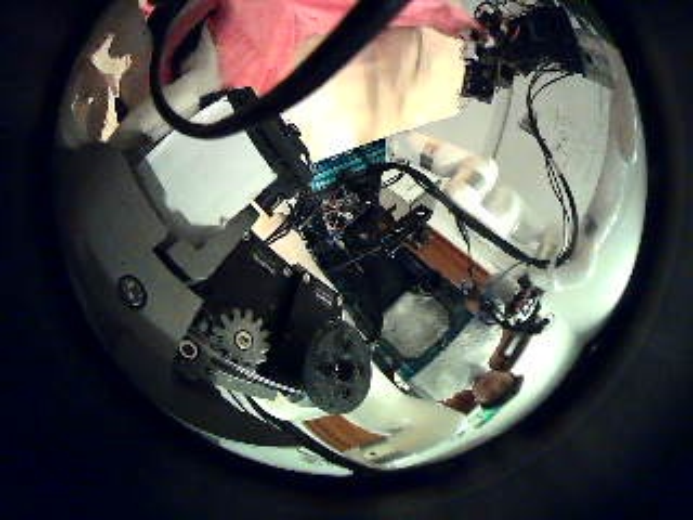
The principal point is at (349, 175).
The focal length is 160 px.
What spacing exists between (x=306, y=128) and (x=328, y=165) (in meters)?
0.144

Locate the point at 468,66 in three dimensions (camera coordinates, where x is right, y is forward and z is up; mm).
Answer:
(217, 216, 198)

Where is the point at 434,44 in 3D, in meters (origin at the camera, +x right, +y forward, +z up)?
(0.259, 0.373, 0.398)

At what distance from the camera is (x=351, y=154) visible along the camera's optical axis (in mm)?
464

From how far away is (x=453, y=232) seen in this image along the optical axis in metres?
1.320

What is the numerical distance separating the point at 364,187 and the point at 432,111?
35.1 centimetres

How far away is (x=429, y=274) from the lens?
1.757 feet

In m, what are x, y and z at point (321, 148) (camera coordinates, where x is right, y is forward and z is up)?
(-0.059, 0.349, 0.059)

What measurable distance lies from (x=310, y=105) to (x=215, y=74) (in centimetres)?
17.5

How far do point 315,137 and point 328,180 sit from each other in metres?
0.161

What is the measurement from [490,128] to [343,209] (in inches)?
41.62

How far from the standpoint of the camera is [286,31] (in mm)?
199

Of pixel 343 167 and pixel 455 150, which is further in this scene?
pixel 343 167

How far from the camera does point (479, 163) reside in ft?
1.047

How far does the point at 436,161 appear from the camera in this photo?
0.398 m

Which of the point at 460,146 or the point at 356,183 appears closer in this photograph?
the point at 356,183

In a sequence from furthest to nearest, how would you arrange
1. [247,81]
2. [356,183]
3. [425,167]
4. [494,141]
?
[494,141] → [356,183] → [425,167] → [247,81]

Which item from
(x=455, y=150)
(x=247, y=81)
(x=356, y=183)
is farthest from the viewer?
(x=356, y=183)

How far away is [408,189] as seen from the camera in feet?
4.062

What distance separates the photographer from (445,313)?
42.3 cm

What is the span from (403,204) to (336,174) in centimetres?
92.4

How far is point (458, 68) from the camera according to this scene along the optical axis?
48.3 centimetres

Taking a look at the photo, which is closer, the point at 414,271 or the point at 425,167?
the point at 425,167
